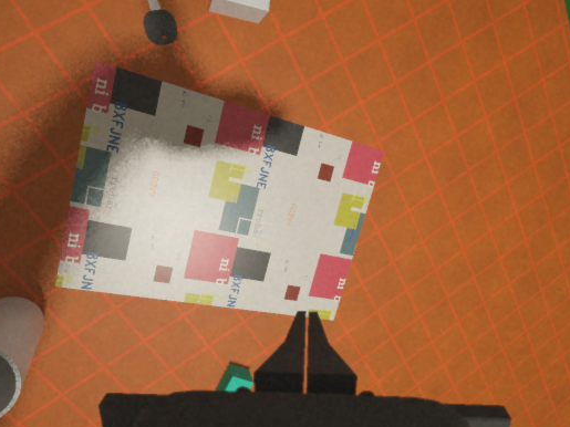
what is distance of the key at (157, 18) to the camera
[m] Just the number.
0.360
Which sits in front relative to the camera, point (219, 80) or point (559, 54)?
point (219, 80)
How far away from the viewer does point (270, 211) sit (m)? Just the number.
0.426
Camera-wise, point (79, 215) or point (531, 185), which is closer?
point (79, 215)
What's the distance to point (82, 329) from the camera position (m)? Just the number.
0.399
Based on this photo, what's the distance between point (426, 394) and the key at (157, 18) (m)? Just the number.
0.560
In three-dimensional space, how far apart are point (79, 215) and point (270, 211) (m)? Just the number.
0.181
